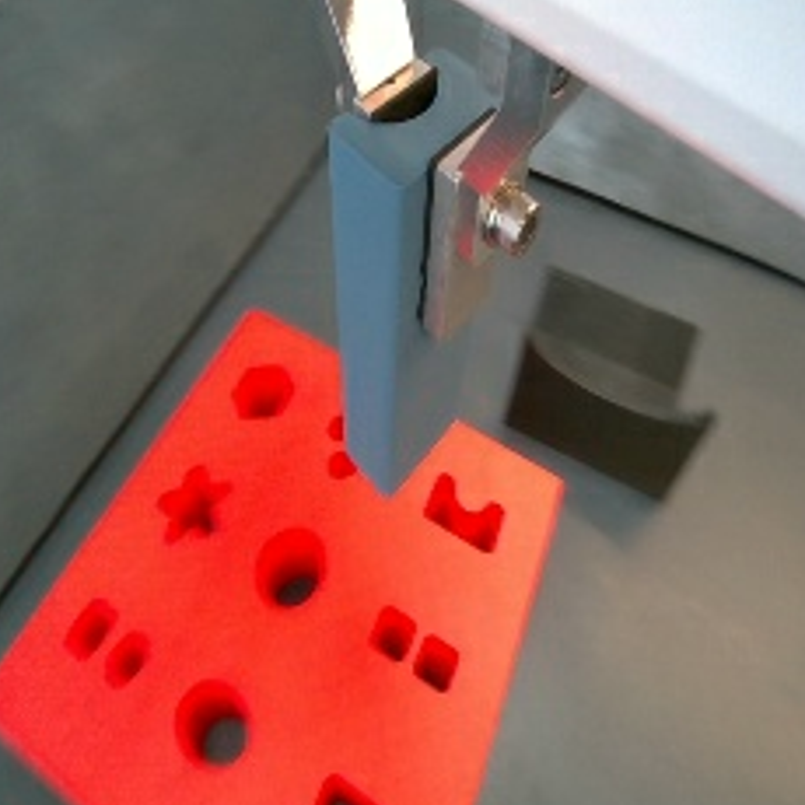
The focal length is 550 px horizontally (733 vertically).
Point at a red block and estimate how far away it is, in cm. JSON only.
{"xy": [281, 621], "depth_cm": 28.5}
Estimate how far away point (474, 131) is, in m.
0.13
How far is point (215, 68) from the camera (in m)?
0.41
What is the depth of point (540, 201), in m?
0.54
